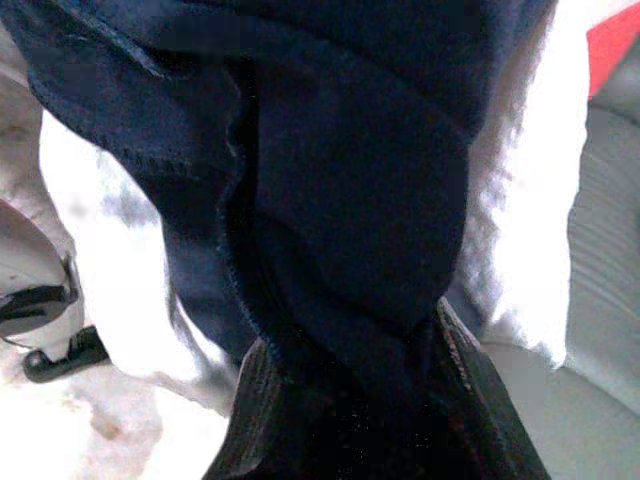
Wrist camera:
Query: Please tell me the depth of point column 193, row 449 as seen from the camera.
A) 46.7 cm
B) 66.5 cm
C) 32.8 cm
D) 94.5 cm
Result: B
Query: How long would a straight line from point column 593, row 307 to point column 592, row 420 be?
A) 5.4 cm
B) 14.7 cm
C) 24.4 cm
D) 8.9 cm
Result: B
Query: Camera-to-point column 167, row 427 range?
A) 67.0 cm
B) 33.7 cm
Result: A
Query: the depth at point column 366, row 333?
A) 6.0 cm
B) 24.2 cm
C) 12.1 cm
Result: A
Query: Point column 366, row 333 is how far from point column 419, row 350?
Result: 0.9 cm
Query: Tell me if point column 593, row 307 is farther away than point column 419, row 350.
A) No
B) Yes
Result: B
